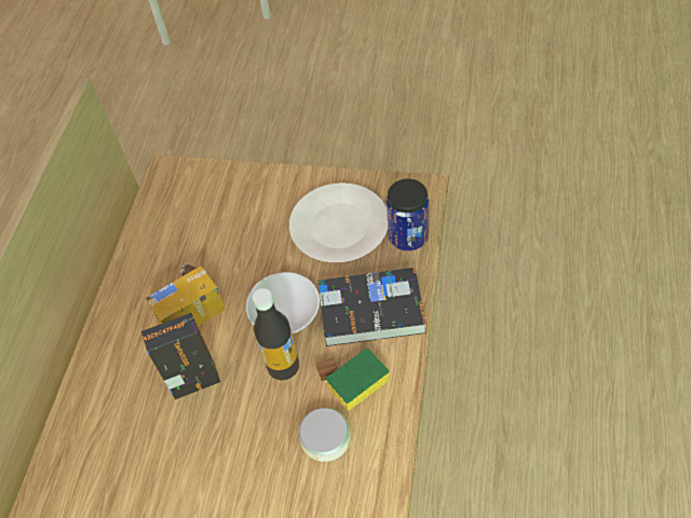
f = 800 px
What depth does the camera see the surface at (335, 103) at?
A. 8.7 feet
B. 13.3 feet
A. 8.7 feet
dist the block seen at (326, 368) to the surface at (335, 103)?
A. 3.1 feet
B. 11.3 feet
C. 4.7 feet
D. 7.3 feet
C. 4.7 feet
Is it the case that the bowl seen at (288, 299) is closer to the camera than the box seen at (180, 355)?
A. Yes
B. No
B. No
Please report the distance between the lens and the surface at (661, 136).
A. 8.1 feet
B. 4.3 feet
A. 8.1 feet
Depth of the block seen at (326, 368) from the viewer?
A. 4.6 feet
B. 2.1 feet
A. 4.6 feet
Estimate how far the book seen at (371, 307) lies from the bowl seen at (288, 299) in the physical scene.
A. 0.8 feet
B. 0.5 feet
B. 0.5 feet
